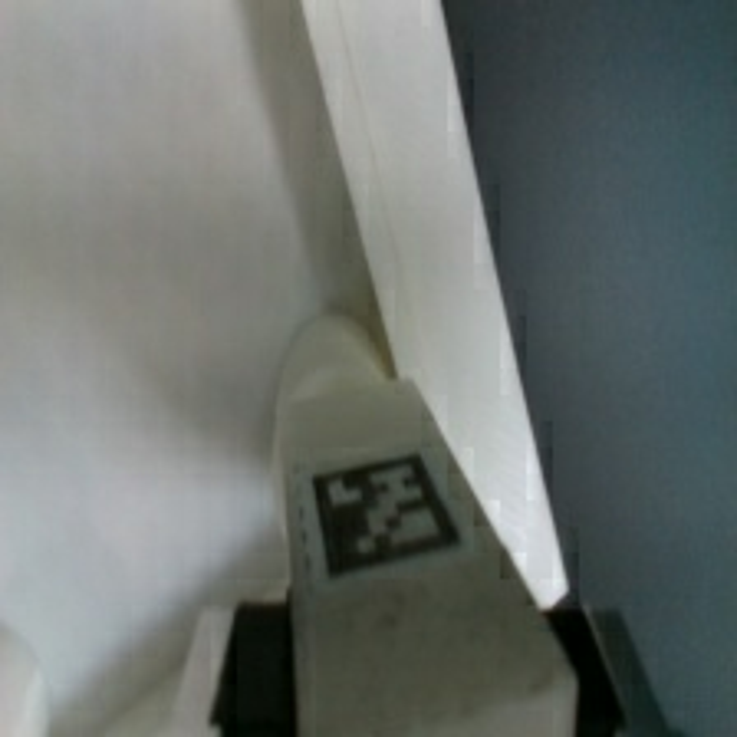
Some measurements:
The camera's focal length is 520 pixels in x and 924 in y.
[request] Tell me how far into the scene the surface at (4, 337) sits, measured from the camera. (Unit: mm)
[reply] ~136 millimeters.
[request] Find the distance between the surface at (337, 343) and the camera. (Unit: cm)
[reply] ~13.1 centimeters.
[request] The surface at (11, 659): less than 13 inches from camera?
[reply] Yep.
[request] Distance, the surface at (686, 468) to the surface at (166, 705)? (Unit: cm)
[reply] ~16.5 centimeters.
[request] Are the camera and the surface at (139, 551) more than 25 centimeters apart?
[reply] Nope.
